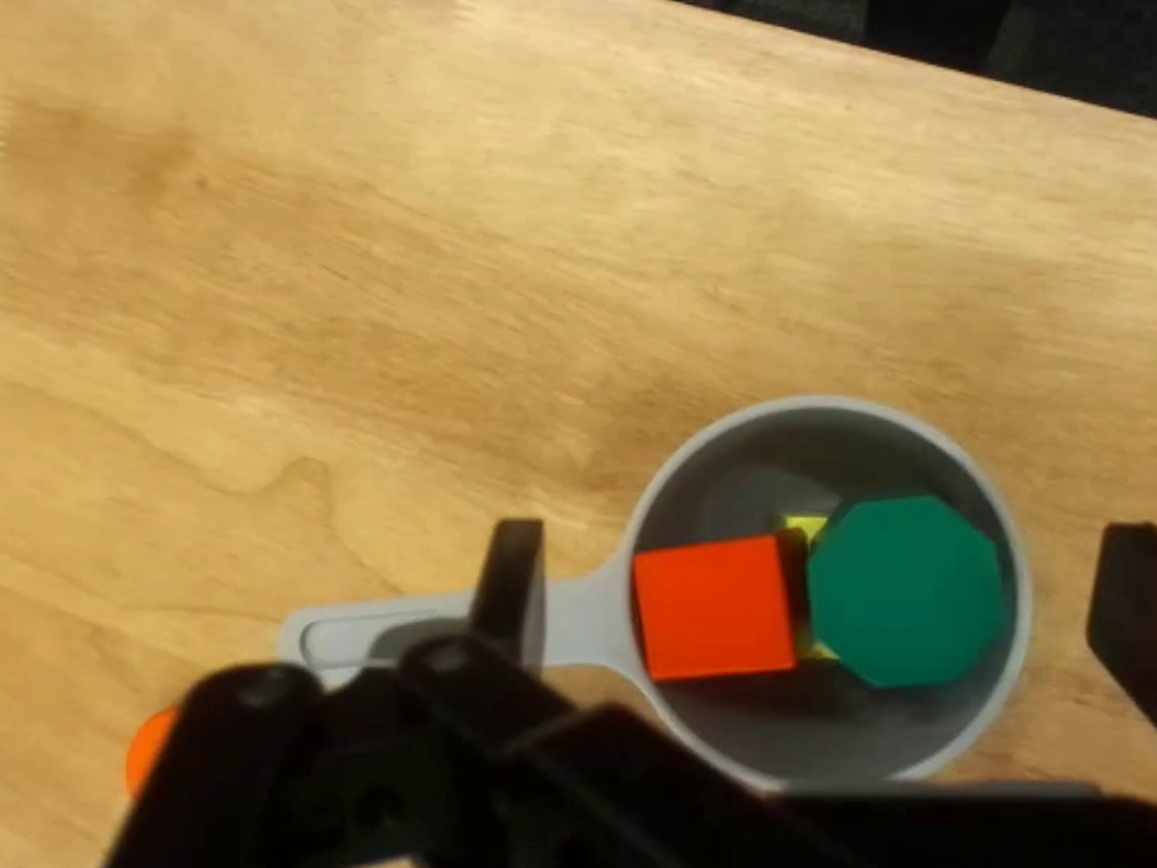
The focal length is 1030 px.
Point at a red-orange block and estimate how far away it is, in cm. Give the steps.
Location: (713, 609)
Edge pixels: (640, 616), (788, 601)
Size in the image = sqrt((788 - 640)^2 + (616 - 601)^2) = 149 px
Actual size: about 3.2 cm
Depth = focal length * actual size / size in the image = 1030 * 3.2 / 149 = 22.1 cm
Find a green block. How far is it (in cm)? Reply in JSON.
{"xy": [906, 592], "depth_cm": 21.2}
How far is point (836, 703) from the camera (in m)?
0.26
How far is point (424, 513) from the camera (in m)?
0.30
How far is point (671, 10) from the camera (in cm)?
28.4
